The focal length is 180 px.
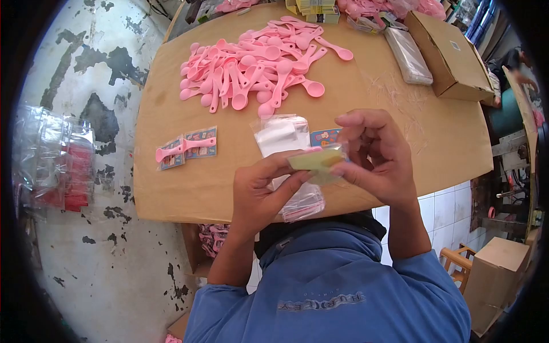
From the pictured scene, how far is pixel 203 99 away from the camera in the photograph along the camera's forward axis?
1.251ft

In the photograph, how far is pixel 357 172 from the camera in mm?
178

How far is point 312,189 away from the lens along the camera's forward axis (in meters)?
0.322

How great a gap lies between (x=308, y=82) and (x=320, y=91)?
0.032 meters

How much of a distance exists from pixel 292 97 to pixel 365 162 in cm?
21.3

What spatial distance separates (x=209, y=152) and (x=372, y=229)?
1.614ft

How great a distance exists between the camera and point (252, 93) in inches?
14.22

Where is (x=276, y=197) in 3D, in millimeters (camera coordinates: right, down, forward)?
(-6, 37, 214)

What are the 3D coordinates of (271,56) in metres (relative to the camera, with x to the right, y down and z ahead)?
(-0.022, -0.252, 0.345)

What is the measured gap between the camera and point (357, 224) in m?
0.446

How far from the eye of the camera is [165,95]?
1.387ft

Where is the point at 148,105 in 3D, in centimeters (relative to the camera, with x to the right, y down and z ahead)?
(-43.1, -19.9, 42.5)

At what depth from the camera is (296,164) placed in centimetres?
19.6

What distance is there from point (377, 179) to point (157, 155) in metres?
0.487

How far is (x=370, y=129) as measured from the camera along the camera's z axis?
0.579ft

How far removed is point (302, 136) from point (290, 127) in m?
0.028

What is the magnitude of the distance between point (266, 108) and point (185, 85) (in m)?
0.263

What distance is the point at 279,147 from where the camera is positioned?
33.5 centimetres
